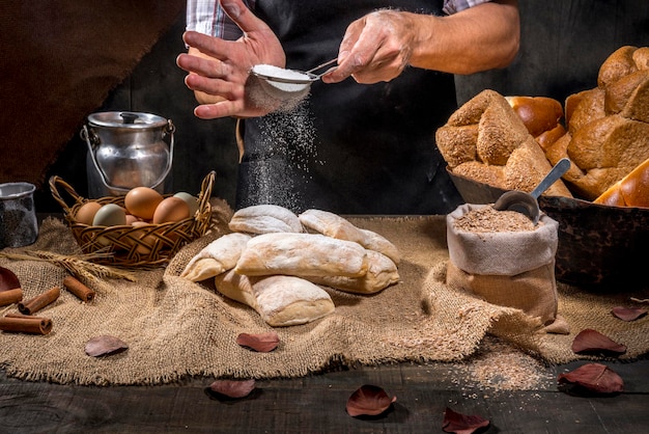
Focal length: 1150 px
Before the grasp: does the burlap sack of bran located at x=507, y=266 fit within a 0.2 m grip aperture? Yep.
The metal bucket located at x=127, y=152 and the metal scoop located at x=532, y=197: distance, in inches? 28
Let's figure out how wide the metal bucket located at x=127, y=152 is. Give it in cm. 12
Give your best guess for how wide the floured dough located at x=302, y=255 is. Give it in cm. 5
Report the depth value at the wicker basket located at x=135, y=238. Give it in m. 1.49
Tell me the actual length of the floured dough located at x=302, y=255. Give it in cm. 15
